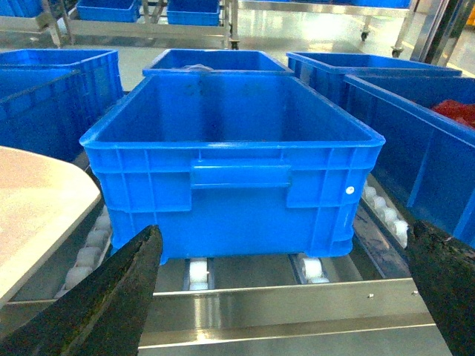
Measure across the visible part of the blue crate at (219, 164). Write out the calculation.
Real span: about 30.1 cm
Edges: (93, 169), (376, 159)
Span in pixels = sqrt((376 - 93)^2 + (169 - 159)^2) = 283 px
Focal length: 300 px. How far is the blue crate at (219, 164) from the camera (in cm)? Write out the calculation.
Depth = focal length * real span / span in pixels = 300 * 30.1 / 283 = 31.9 cm
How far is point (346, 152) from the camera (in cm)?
32.0
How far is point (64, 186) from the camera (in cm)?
30.7
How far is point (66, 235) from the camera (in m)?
0.291
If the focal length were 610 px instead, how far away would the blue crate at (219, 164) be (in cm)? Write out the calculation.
Depth = focal length * real span / span in pixels = 610 * 30.1 / 283 = 64.9 cm
